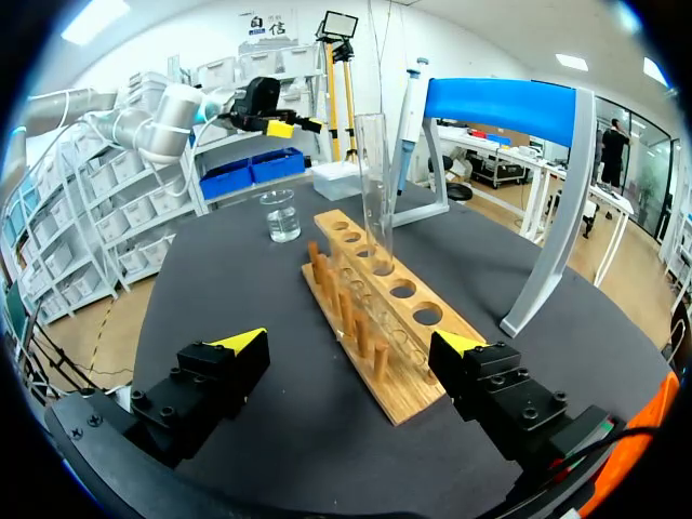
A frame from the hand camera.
Q: Which is the far one, the spot at (437,338) or the spot at (209,190)?
A: the spot at (209,190)
Q: Which is the far one, the spot at (414,189) or the spot at (343,222)?
A: the spot at (414,189)
Q: Which is the far one, the spot at (331,406) or the spot at (172,349)?
A: the spot at (172,349)
Q: I need to know if the spot at (514,271) is closer than 70 centimetres to the camera. (yes/no)
A: yes
Q: Find the real distance, not the image one, between the spot at (209,190) and the spot at (172,349). Answer in centimetres. Roughly is fine. Spell it out.
A: one hundred sixty-one centimetres
Q: Measure the straight-line distance from the spot at (514,271) to the spot at (343,222). Answer in centimetres. Roughly is fine. Spell it out.
A: twenty-seven centimetres
